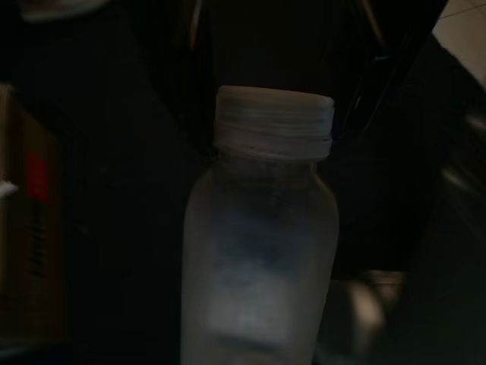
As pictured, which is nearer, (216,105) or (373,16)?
(373,16)

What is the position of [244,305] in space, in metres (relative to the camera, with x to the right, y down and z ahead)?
(0.000, 0.042, 0.108)

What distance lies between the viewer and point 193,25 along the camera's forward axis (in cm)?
6.6

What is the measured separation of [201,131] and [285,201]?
32 millimetres

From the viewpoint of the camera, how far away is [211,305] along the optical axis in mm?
111

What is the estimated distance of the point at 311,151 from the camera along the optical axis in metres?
0.086

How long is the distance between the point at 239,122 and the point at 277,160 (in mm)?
15

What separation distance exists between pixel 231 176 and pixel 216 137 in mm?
13

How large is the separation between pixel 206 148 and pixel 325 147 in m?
0.034

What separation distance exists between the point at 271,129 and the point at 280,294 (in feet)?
0.189

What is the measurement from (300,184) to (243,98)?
0.031 meters

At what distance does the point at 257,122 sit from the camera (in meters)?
0.084

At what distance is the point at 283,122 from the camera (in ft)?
0.271

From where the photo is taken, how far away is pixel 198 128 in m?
0.083

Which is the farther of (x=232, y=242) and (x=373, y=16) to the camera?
(x=232, y=242)

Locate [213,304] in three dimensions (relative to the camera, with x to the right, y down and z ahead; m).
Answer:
(-0.012, 0.043, 0.110)

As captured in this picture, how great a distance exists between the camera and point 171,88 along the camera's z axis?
72 mm

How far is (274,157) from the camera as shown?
0.086 metres

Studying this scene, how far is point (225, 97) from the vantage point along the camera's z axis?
0.285 feet

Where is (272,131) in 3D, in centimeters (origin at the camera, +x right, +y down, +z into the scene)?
(0.8, -1.5, 8.4)
